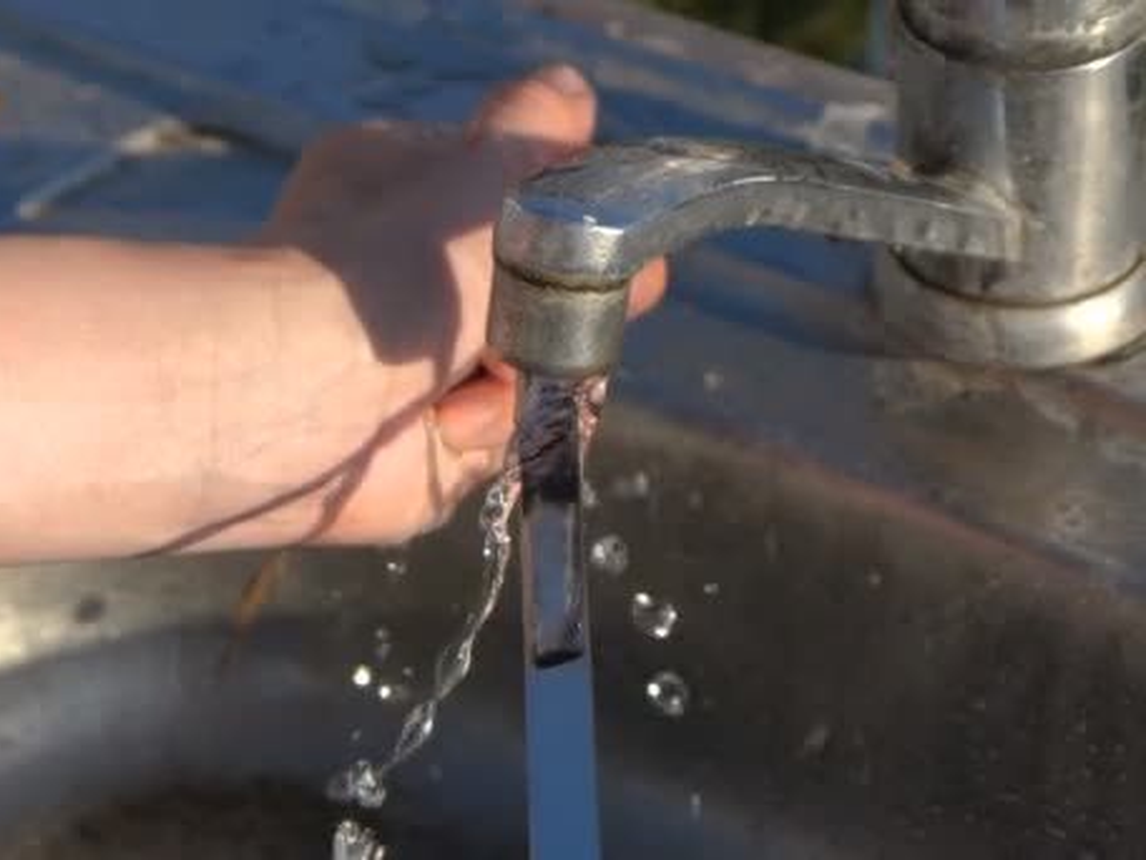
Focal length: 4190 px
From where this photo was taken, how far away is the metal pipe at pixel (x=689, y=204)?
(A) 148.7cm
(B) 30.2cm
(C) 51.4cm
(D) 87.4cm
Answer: D
